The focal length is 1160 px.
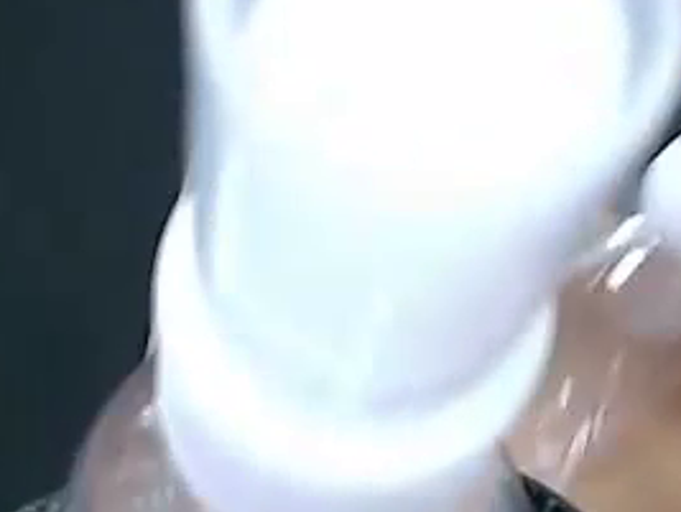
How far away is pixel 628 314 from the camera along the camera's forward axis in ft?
0.816

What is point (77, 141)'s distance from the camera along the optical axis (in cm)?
33.7

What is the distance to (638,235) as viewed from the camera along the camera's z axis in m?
0.232

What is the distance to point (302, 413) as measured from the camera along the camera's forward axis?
7.3cm

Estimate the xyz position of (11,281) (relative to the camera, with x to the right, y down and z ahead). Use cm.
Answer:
(-8.9, 0.7, 31.0)

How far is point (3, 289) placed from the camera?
1.012ft

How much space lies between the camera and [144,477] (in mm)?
102

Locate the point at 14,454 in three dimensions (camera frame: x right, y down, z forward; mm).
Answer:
(-82, 50, 285)

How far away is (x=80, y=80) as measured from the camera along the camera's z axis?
1.142ft

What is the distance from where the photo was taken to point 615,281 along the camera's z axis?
0.246 meters

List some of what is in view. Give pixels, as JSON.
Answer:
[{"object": "white-topped clear plastic bottle", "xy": [317, 378]}]
